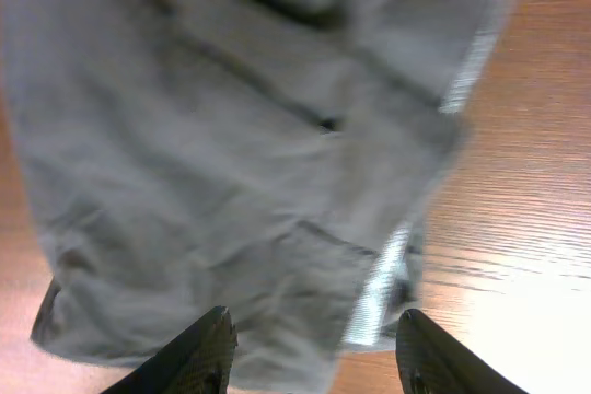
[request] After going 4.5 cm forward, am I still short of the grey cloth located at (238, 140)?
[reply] Yes.
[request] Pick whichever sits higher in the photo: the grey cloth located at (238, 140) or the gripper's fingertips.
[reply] The grey cloth located at (238, 140).
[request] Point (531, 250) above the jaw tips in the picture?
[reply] Yes.
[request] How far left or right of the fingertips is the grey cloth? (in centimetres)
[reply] 3.5 cm to the left.
